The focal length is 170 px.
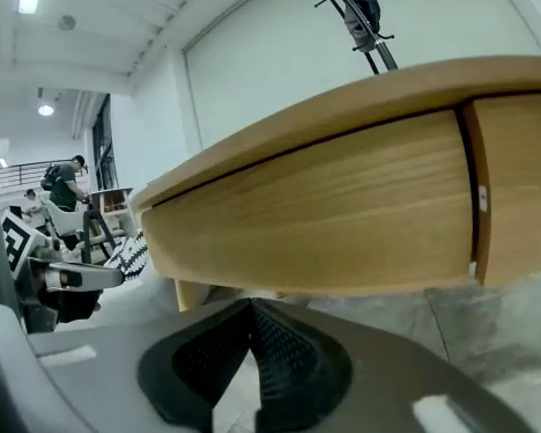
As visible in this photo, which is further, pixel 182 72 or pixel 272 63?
pixel 182 72

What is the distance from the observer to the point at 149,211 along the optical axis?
0.242 meters

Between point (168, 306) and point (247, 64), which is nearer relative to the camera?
point (168, 306)

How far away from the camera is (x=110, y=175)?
12.110 ft

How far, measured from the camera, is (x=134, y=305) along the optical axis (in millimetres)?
427

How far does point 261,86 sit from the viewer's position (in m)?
1.339

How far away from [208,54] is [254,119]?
3.755ft

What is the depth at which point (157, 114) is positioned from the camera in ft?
5.768

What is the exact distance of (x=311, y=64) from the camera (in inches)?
44.06

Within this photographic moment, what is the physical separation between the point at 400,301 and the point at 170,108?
8.060 feet

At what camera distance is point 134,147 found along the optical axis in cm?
217.3

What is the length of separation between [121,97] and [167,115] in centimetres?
195.4

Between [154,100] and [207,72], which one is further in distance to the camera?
[154,100]

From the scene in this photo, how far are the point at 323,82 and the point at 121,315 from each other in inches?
69.07

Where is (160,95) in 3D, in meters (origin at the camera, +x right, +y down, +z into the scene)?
(-1.363, -1.546, 1.679)

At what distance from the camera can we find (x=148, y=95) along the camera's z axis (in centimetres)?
180.1

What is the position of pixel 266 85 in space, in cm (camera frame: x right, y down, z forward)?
(-1.2, -115.1, 132.0)

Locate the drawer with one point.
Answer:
(315, 213)
